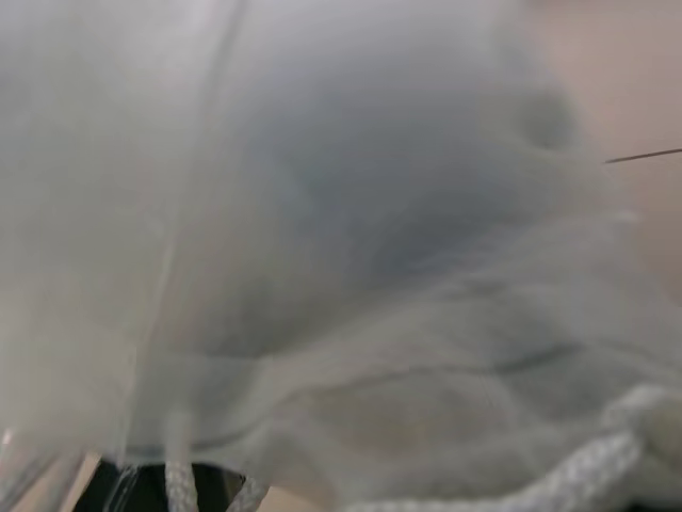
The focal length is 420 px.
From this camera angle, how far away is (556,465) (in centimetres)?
11.1

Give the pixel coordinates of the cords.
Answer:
(597, 469)

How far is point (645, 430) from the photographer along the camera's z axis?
110mm

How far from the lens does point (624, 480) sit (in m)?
0.096

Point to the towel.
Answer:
(405, 192)

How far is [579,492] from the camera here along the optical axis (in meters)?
0.094

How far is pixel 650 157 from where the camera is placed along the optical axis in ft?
0.469
